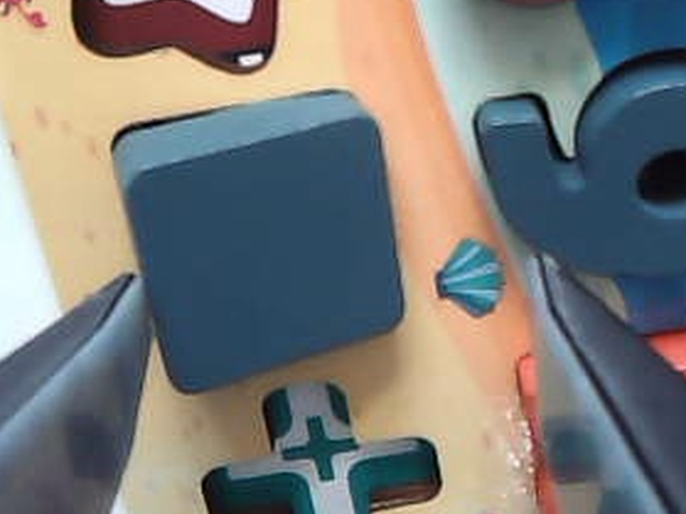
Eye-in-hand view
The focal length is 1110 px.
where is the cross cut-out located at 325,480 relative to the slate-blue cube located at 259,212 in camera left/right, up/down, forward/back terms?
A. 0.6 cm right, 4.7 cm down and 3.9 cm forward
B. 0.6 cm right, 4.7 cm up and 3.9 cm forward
A
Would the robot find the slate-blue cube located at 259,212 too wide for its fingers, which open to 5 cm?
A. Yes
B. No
B
